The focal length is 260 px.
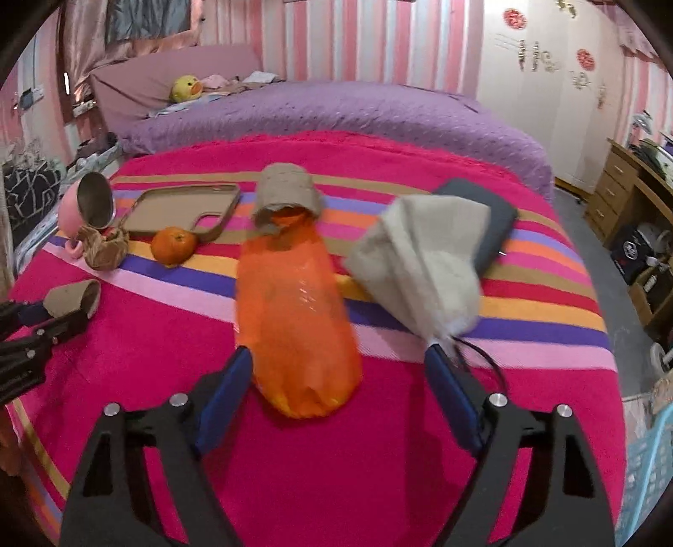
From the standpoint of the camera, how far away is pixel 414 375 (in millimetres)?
122

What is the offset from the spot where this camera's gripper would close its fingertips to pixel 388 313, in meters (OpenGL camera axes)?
(0.029, 0.015, -0.019)

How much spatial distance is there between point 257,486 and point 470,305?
5.37 inches

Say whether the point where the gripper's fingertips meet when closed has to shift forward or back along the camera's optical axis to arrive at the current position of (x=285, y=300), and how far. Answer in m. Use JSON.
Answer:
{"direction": "forward", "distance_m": 0.021}

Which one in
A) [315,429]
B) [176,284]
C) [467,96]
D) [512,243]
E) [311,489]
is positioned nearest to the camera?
[311,489]

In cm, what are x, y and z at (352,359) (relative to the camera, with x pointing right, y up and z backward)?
(0.8, -4.2, -12.6)

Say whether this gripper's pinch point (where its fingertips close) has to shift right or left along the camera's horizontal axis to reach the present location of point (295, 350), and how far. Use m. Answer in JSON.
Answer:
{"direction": "left", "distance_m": 0.022}

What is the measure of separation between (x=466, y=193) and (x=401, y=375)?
7.05 inches

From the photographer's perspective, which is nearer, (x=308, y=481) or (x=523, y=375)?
(x=308, y=481)

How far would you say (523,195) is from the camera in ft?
0.810

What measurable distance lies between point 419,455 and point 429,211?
12.6cm

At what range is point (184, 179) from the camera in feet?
0.884

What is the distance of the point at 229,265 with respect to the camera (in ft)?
0.580

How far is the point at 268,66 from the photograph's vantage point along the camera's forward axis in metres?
2.110

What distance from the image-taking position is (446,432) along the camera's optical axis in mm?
99

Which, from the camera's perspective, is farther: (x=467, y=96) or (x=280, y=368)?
(x=467, y=96)

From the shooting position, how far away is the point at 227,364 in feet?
0.296

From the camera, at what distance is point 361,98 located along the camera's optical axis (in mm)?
869

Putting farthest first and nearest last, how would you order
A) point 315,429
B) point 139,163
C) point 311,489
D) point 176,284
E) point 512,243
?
1. point 139,163
2. point 512,243
3. point 176,284
4. point 315,429
5. point 311,489

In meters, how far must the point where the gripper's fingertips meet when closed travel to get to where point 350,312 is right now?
0.026

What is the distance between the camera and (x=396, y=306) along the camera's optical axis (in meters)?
0.137

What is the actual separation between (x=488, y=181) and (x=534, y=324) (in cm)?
19.2

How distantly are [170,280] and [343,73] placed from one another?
2843 millimetres

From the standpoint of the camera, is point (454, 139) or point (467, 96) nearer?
point (454, 139)

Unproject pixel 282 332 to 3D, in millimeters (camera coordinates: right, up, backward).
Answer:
(-30, -30, -134)

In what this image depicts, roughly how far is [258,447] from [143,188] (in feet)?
1.154

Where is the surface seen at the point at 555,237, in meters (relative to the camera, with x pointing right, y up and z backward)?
(0.229, 0.041, -0.200)
